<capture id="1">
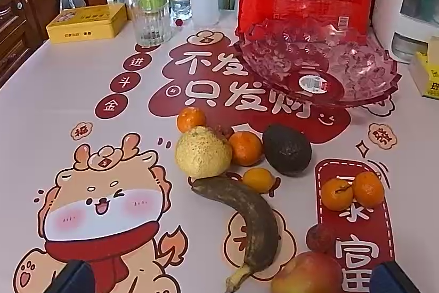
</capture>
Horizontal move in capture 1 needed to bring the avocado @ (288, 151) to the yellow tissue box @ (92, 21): left.
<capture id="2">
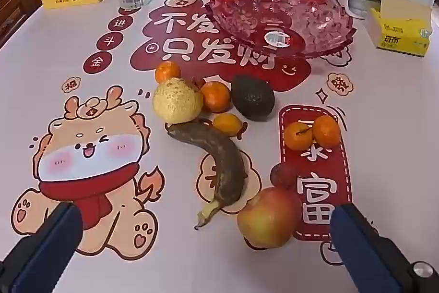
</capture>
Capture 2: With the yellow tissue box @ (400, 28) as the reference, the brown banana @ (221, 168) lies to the left in the picture.
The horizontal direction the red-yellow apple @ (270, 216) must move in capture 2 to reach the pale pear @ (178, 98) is left.
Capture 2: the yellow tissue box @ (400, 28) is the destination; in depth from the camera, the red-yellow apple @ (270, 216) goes farther
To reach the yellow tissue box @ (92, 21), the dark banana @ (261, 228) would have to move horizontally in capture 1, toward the left.
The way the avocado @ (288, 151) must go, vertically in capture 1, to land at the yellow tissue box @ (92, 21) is up.
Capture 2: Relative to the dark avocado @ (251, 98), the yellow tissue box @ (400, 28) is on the right in the image.
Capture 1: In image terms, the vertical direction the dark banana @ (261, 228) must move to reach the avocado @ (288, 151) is up.
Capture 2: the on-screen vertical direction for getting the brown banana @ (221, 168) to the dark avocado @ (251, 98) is up
